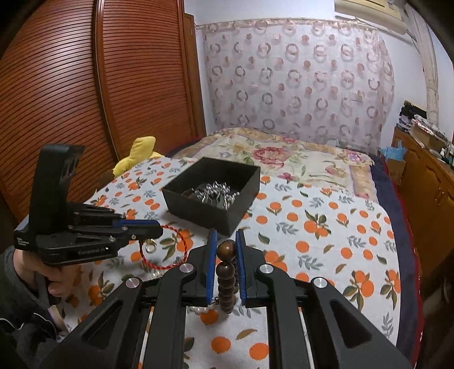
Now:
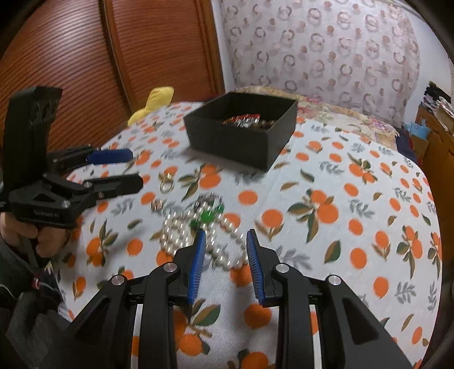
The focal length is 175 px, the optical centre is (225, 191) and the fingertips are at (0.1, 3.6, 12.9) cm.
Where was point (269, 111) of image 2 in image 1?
[235, 178]
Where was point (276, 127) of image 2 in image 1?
[237, 199]
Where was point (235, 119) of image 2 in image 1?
[206, 185]
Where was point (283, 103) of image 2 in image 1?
[248, 170]
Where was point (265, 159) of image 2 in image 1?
[227, 228]
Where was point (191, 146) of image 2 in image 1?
[169, 211]
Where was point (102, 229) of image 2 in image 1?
[100, 279]
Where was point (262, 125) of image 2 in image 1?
[226, 197]
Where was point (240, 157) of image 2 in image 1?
[207, 225]
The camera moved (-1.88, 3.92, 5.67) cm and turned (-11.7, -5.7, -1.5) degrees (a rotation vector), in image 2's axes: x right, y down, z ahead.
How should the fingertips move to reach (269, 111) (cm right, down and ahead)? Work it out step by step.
In image 1: (235, 178)
Lens distortion: too large to triangulate
Depth by eye ≈ 27.1 cm
Right of the camera ≈ 7.5 cm
Down from the camera ≈ -13.6 cm
Offset = (right, down, depth) − fingertips = (7.5, -13.6, 27.1) − (0.1, 3.6, 12.9) = (7.4, -17.2, 14.2) cm
If I closed now, would that point be between the fingertips? no
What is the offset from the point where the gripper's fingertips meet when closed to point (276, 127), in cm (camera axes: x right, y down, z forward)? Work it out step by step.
In image 1: (237, 199)
Lens distortion: too large to triangulate
Depth by eye ≈ 18.3 cm
Right of the camera ≈ 5.7 cm
Down from the camera ≈ -7.3 cm
Offset = (right, down, depth) − fingertips = (5.7, -7.3, 18.3) − (0.1, 3.6, 12.9) = (5.6, -10.9, 5.4) cm
If I closed now, would that point be between the fingertips? no
